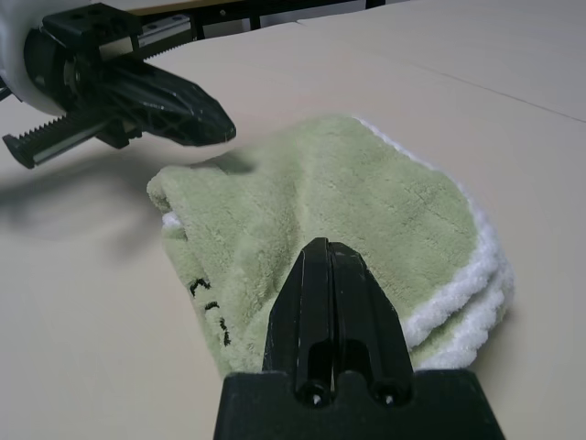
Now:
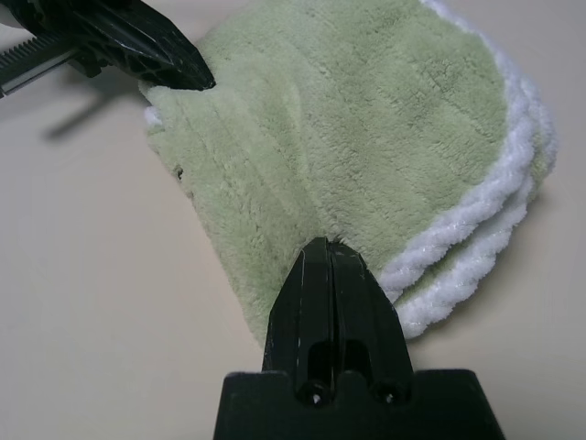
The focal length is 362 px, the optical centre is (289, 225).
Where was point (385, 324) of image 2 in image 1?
on the gripper
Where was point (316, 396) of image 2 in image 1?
on the gripper
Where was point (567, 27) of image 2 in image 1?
[519, 174]
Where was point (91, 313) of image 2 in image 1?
out of view
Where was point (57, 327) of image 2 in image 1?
out of view
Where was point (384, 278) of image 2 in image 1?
hidden
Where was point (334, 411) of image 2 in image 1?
on the gripper
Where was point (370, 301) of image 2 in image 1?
on the gripper
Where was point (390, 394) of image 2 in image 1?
on the gripper
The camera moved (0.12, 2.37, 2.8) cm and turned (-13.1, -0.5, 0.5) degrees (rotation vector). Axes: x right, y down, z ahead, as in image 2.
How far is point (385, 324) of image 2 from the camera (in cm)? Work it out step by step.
In image 1: it moves with the camera, so can't triangulate
Depth ≈ 8.5 cm
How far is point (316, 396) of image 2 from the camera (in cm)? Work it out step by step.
In image 1: it moves with the camera, so can't triangulate
Depth ≈ 6.8 cm
